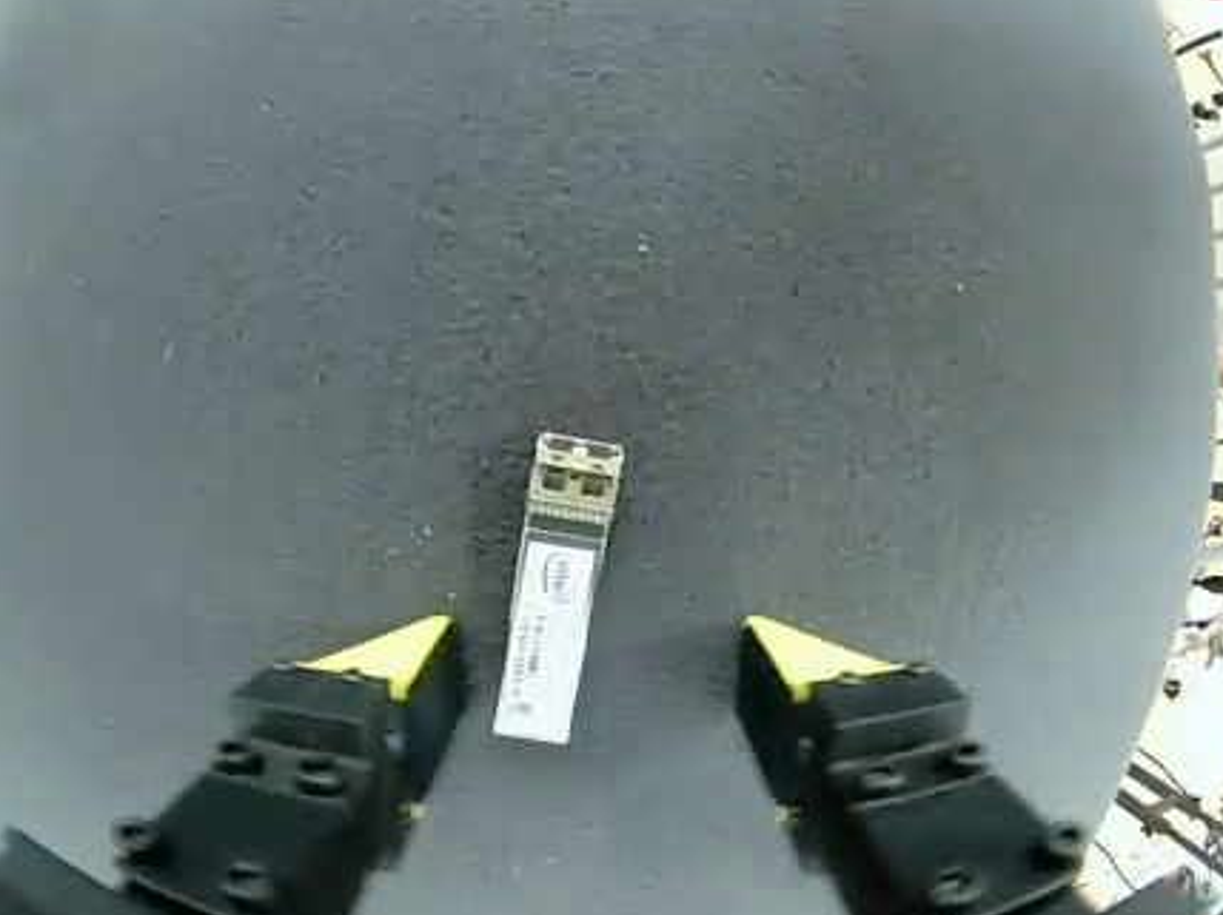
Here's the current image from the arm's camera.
gripper opening for the module at (560, 619): 1.3 centimetres
the module at (560, 619) depth estimate: 9.4 centimetres
